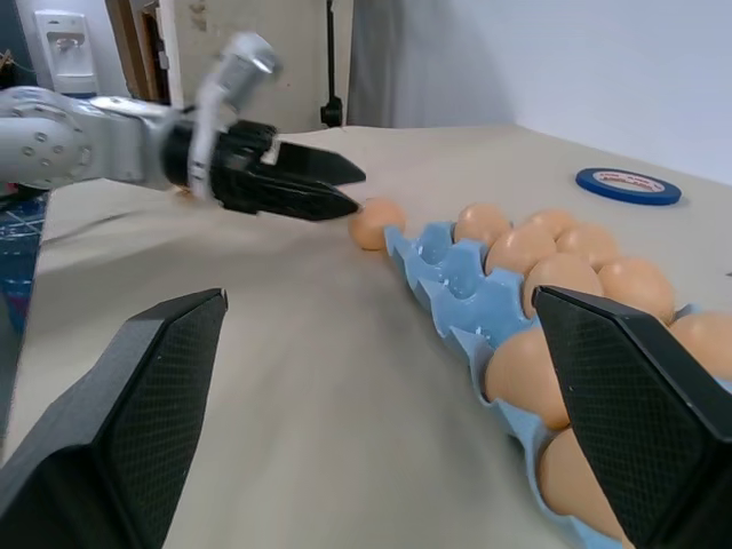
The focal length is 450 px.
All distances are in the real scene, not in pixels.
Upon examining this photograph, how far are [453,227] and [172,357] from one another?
1.035 feet

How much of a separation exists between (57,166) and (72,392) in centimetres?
29.6

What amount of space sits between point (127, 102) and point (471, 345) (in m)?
0.299

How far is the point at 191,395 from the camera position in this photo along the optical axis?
8.1 centimetres

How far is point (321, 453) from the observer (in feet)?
0.648

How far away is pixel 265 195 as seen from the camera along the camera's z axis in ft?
1.048

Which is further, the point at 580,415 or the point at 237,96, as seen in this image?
the point at 237,96

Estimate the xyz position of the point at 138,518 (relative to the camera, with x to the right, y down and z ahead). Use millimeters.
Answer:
(-31, 35, 63)

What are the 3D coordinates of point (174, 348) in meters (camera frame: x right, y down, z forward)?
(-0.030, 0.013, 0.074)

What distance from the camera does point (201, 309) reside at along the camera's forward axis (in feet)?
0.292

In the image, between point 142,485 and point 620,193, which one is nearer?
point 142,485

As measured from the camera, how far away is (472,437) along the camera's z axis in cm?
20.7

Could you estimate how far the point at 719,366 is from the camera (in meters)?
0.217

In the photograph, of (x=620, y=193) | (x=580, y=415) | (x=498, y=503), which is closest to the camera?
(x=580, y=415)

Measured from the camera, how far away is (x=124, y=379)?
0.208 feet

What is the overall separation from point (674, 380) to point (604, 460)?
0.022m

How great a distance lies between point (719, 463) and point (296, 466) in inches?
6.44

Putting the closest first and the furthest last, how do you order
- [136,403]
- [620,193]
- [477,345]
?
[136,403], [477,345], [620,193]

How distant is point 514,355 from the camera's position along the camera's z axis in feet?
0.694

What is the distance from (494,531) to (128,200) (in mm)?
443

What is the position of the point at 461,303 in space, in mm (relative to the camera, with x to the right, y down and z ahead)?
(61, 19, 271)

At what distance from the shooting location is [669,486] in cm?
6.2
